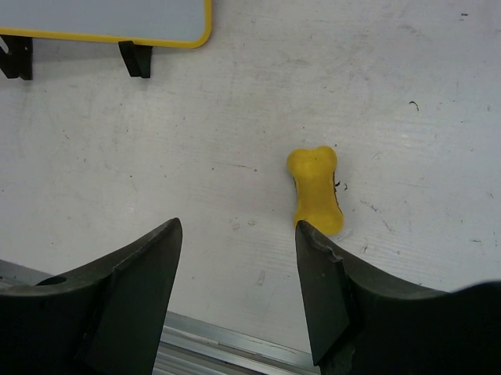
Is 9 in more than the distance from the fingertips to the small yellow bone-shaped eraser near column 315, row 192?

Yes.

